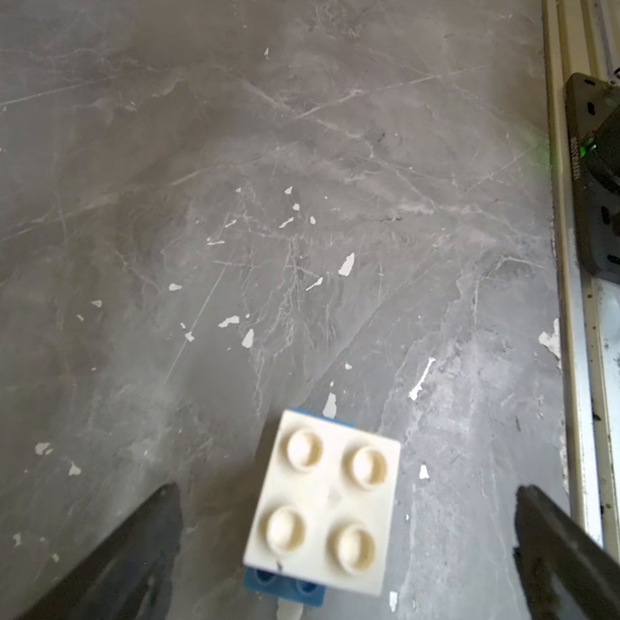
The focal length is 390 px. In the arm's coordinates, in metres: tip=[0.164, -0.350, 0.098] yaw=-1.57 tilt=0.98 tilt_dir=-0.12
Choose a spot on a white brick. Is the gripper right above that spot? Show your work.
White brick: at (327, 522)
Where the gripper would land: (342, 507)
Error right in the image ≈ -0.004 m
Error up in the image ≈ -0.003 m
Image right, in the arm's axes = (cos(yaw), sin(yaw)) = (cos(-1.57), sin(-1.57)) = (0.001, -1.000)
Image up, in the arm's axes = (-sin(yaw), cos(yaw)) = (1.000, 0.001)
Move = error right * image right + error up * image up = -0.004 * (0.001, -1.000) + (-0.003) * (1.000, 0.001) = (-0.003, 0.004) m
Target = tip + move = (0.164, -0.350) + (-0.003, 0.004) = (0.161, -0.346) m
Length of the move = sqrt((-0.003)^2 + 0.004^2) = 0.005 m
Lined up (within 0.02 m)? 0.005 < 0.02, so yes
